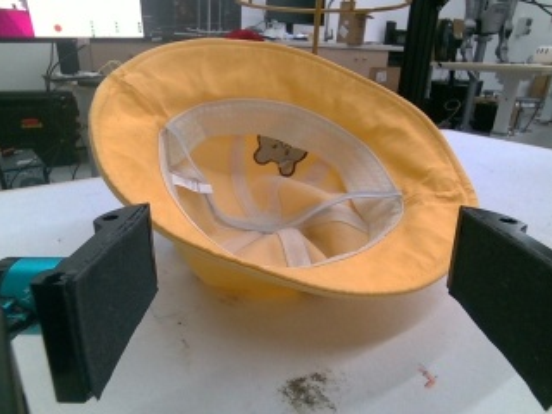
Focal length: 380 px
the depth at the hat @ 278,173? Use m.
0.325 meters
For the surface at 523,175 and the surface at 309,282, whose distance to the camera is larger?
The surface at 523,175
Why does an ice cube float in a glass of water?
Ice floats because it is less dense than liquid water.
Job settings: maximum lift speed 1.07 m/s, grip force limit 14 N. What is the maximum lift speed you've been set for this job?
The maximum lift speed is 1.07 m/s.
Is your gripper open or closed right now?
The gripper is open, with its two jaws wide apart.
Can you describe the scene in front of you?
A yellow-orange bucket hat sits upside down on a white table, with its pale lining and a brown patch inside showing. Black gripper jaws are on either side of the view, and there are dark and reddish marks on the tabletop. Behind the table is a cluttered room with screens and other equipment.
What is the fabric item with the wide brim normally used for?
It is worn on the head, often to keep the sun off.
